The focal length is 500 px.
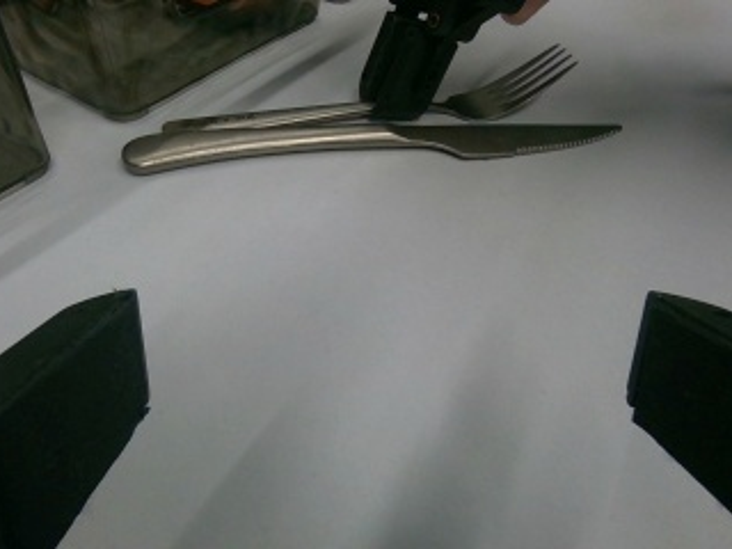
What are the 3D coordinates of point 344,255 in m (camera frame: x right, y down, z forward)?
(-0.008, -0.007, 0.175)

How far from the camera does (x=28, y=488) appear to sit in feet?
0.195

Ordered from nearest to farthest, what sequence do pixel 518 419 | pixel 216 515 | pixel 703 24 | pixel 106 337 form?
pixel 106 337, pixel 216 515, pixel 518 419, pixel 703 24

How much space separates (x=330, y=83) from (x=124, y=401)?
20.4cm

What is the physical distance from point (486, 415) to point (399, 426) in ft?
0.086

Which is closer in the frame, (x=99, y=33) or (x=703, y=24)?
(x=99, y=33)

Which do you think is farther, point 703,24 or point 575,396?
point 703,24

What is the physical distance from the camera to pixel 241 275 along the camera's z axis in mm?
162

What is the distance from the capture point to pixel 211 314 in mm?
151

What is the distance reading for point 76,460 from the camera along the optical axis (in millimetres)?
69

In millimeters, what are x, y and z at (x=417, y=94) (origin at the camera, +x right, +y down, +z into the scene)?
(22, -79, 220)

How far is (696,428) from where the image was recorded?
0.235 ft

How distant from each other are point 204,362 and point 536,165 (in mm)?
167

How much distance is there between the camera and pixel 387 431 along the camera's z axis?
0.136m

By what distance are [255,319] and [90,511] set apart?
0.065 metres

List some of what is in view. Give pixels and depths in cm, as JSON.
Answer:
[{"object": "fork", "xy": [511, 88], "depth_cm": 26.3}]

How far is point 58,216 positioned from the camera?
0.166 meters

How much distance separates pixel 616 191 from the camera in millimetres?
223
